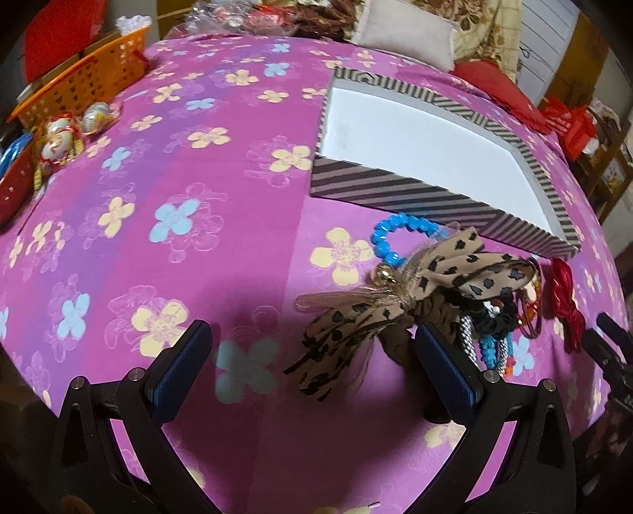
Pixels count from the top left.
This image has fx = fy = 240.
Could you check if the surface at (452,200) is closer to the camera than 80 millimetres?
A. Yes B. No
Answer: B. No
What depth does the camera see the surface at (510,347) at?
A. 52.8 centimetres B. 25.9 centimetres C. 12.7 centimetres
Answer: C. 12.7 centimetres
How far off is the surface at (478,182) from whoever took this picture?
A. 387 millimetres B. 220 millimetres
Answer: B. 220 millimetres
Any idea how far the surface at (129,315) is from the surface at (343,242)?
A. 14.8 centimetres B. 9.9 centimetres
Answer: A. 14.8 centimetres
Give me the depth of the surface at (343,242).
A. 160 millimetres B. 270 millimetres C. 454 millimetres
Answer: A. 160 millimetres
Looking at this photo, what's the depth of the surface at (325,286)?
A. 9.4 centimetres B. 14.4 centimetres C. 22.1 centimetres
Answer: B. 14.4 centimetres
